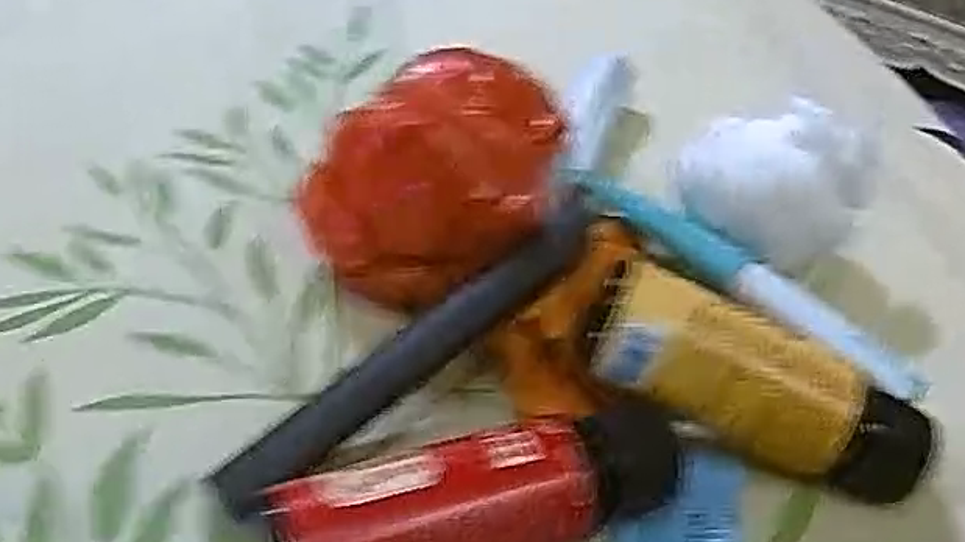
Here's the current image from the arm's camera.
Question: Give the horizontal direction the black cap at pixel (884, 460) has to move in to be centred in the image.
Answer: left

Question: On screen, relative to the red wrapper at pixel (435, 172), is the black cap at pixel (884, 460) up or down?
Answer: down

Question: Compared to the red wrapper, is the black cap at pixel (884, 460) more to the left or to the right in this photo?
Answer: right

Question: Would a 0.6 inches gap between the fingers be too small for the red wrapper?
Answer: yes

